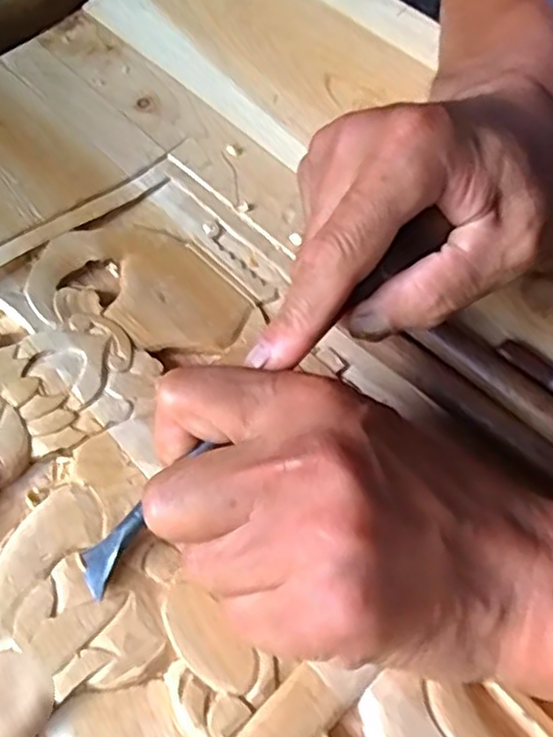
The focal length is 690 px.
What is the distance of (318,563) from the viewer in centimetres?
20.5

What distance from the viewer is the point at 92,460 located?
0.256 meters

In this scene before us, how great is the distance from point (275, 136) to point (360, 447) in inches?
9.19

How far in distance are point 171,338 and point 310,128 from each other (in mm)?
170

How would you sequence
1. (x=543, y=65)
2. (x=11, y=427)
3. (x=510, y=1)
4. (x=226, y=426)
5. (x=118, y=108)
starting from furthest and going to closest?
(x=118, y=108) → (x=510, y=1) → (x=543, y=65) → (x=11, y=427) → (x=226, y=426)

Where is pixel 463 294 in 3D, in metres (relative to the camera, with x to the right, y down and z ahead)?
(0.061, -0.027, 0.251)

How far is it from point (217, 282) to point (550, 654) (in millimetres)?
194

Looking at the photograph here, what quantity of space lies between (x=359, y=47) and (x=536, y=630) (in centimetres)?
31.6

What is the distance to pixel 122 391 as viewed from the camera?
0.907 feet

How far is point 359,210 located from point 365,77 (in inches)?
8.07

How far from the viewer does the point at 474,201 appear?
24.6 centimetres

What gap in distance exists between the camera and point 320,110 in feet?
1.303

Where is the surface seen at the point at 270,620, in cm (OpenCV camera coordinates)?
(-0.4, 7.4, 21.5)

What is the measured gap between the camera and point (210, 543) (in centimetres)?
22.0

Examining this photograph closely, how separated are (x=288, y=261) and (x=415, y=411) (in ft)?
0.314

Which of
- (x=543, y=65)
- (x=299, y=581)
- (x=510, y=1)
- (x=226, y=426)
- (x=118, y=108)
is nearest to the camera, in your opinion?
(x=299, y=581)

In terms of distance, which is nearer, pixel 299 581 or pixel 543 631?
pixel 299 581

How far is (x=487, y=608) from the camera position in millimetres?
233

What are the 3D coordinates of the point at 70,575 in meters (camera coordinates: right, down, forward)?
(-0.072, 0.071, 0.233)

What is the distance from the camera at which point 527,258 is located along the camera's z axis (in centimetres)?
25.2

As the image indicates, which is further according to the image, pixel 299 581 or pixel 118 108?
pixel 118 108

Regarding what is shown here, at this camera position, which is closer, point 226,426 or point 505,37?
point 226,426

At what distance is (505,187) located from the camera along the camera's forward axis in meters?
0.249
